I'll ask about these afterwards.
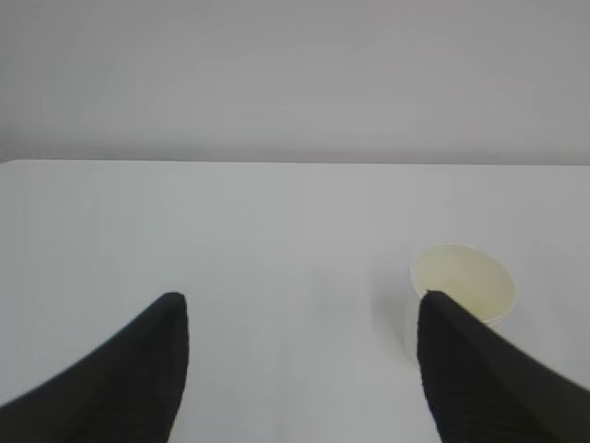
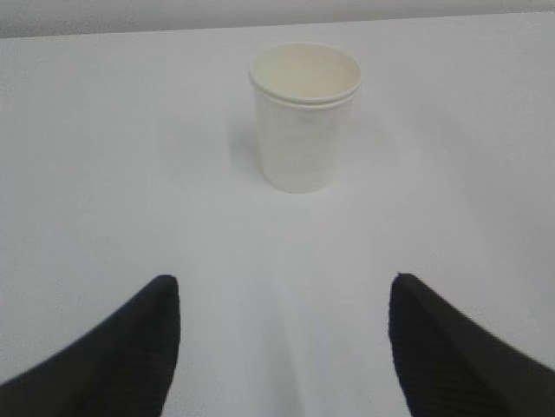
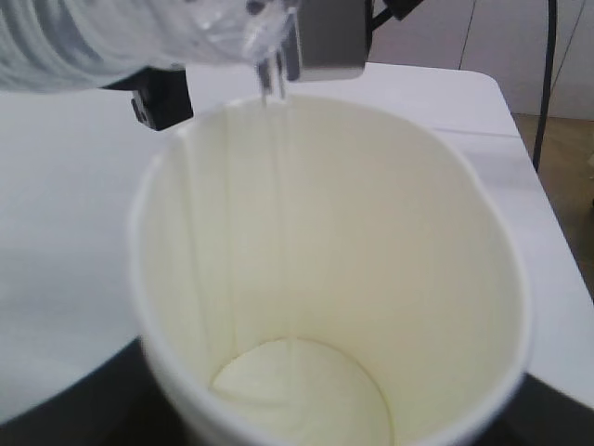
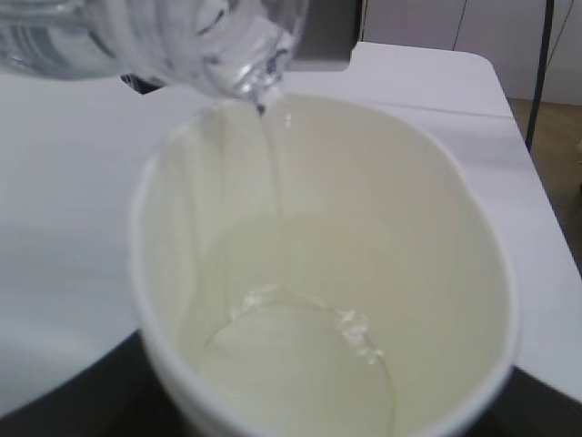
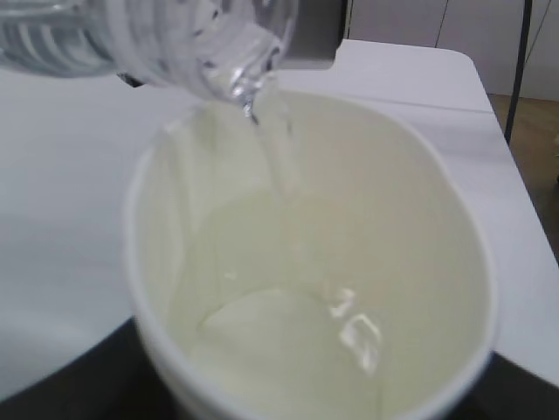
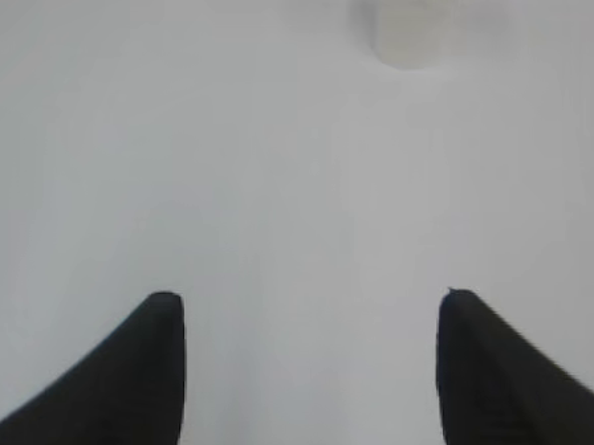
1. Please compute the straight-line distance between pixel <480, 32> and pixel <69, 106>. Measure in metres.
0.323 m
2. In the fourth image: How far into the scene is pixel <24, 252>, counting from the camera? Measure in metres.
0.238 m
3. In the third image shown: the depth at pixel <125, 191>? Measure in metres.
0.317 m
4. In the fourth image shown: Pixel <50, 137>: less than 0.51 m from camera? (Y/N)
Y
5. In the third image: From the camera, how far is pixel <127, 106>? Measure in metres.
0.422 m
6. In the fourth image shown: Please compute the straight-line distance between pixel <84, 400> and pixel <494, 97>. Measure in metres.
0.420 m
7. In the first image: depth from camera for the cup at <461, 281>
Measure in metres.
0.346 m
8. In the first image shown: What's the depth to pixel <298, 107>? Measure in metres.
0.553 m
